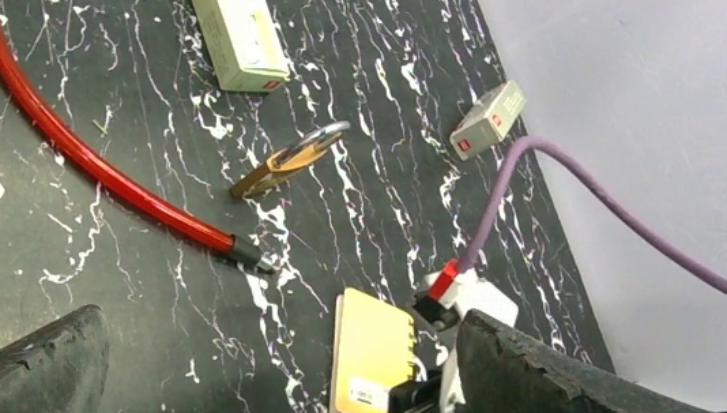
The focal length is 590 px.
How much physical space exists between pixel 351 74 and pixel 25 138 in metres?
0.355

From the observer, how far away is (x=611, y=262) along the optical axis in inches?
32.35

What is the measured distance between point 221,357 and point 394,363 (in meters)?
0.161

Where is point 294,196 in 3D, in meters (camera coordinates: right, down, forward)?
(-0.060, -0.008, 0.502)

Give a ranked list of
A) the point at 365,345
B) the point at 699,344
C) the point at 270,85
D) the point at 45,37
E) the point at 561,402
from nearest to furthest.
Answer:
the point at 561,402, the point at 45,37, the point at 365,345, the point at 270,85, the point at 699,344

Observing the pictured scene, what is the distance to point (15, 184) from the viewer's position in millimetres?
337

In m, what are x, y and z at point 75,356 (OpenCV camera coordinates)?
(-0.061, 0.032, 0.116)

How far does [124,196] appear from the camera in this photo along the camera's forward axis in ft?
1.248

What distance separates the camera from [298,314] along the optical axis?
455mm

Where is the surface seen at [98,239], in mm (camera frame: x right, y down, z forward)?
(-171, 21, 361)

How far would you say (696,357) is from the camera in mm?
759

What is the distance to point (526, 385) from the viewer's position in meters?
0.108

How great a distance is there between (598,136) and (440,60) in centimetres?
24.3

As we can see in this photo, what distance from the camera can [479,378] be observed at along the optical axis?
0.132 metres

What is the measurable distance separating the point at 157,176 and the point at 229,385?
15.7cm

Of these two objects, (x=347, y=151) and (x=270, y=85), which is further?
(x=347, y=151)

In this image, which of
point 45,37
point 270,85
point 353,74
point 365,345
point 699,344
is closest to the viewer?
point 45,37

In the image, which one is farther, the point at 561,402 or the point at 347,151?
the point at 347,151

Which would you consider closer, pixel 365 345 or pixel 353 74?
pixel 365 345

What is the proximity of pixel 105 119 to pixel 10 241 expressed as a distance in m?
0.116

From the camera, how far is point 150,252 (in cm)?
38.4

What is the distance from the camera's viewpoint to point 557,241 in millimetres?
811

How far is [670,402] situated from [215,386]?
33.7 centimetres
